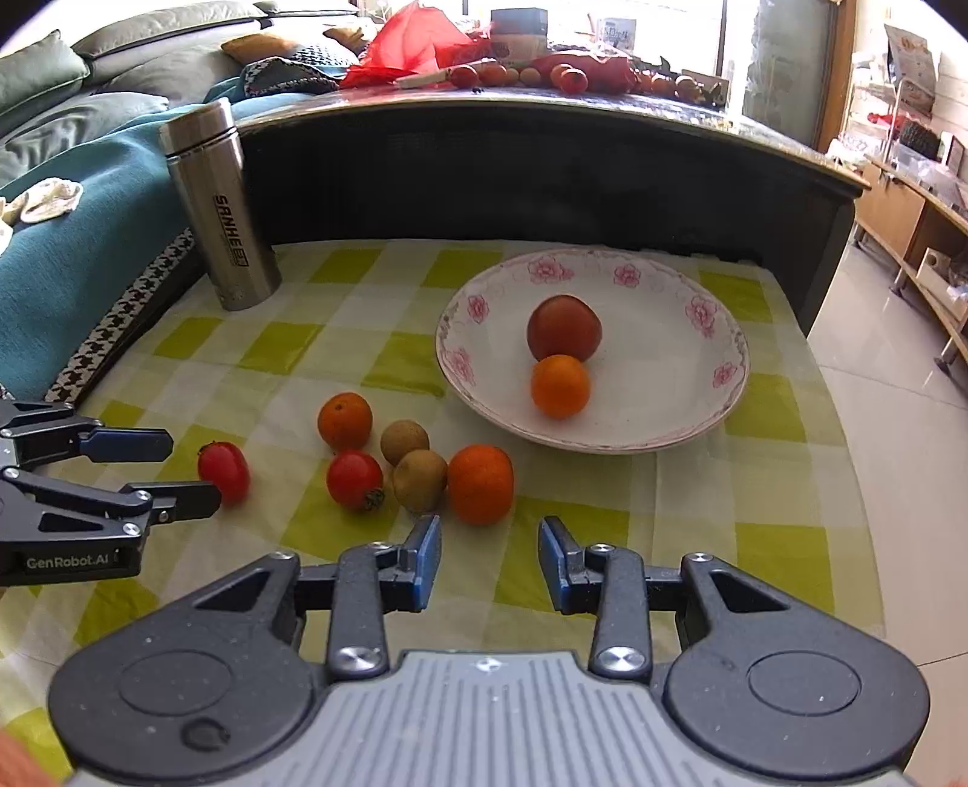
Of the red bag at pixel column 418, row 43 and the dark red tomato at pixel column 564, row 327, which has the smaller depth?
the dark red tomato
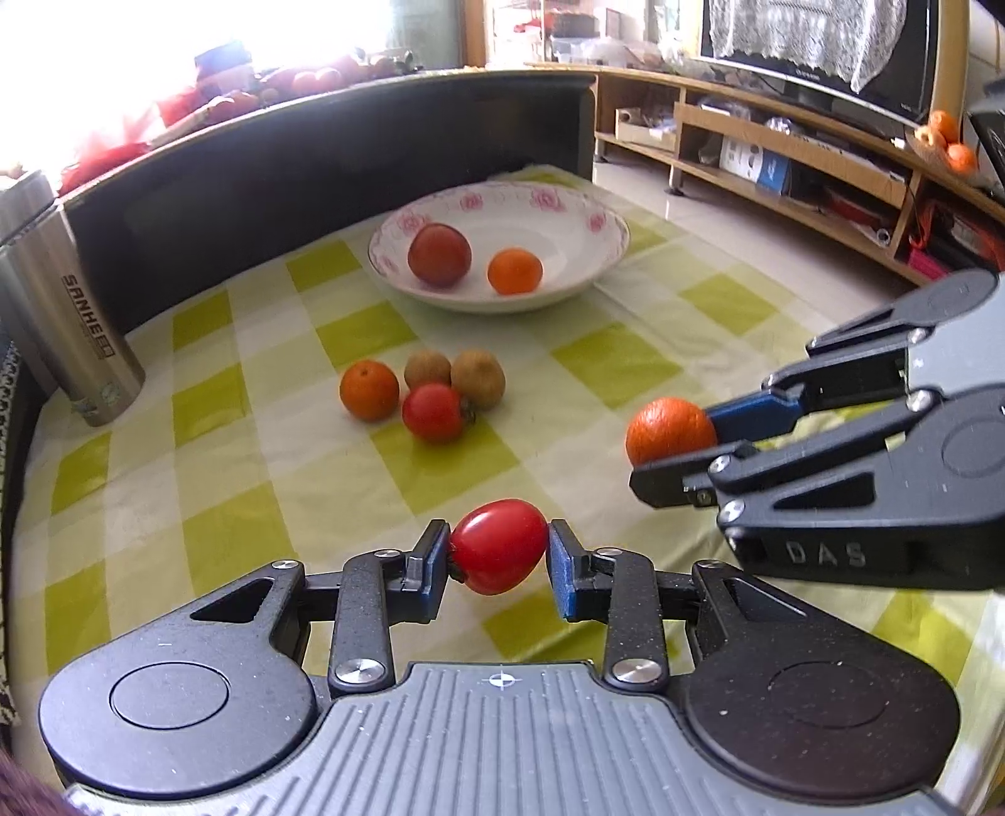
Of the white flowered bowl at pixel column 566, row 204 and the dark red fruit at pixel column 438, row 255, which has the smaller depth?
the dark red fruit
